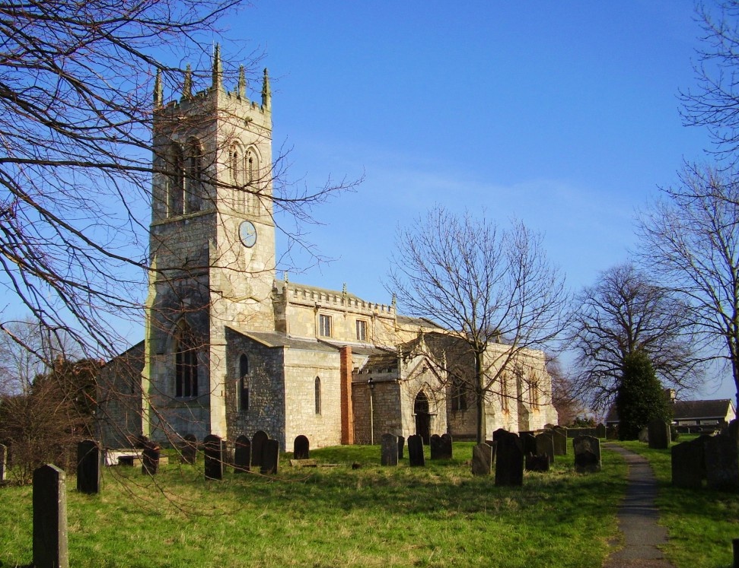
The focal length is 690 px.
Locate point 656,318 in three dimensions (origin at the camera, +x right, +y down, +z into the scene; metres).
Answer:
(16.72, 2.00, 40.23)

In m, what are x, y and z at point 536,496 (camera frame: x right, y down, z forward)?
(3.22, 4.11, 13.33)

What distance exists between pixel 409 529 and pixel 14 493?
8.20m

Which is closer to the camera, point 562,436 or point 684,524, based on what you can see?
point 684,524

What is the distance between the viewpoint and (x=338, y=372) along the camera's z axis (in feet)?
105

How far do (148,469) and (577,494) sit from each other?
1022cm

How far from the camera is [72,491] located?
13.8 metres

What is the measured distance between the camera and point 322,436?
30452 millimetres

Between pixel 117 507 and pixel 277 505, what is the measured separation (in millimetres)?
2814

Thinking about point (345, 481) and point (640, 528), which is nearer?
point (640, 528)

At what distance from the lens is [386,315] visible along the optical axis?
41154 mm

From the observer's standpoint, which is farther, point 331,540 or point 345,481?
point 345,481

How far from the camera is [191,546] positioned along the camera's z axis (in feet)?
30.0

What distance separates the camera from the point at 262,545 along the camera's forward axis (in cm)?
940

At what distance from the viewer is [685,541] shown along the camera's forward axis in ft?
31.9

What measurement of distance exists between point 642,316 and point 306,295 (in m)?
20.1

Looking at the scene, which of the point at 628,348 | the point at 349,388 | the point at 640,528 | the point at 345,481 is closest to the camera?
the point at 640,528

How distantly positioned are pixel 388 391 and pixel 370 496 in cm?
1696

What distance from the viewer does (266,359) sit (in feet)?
97.4

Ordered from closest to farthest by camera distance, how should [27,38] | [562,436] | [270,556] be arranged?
[27,38] < [270,556] < [562,436]

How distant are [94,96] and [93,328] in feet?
6.16

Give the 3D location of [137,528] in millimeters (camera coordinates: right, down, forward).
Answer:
(-3376, 3564, 10048)

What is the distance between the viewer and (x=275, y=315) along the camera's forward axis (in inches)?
1347
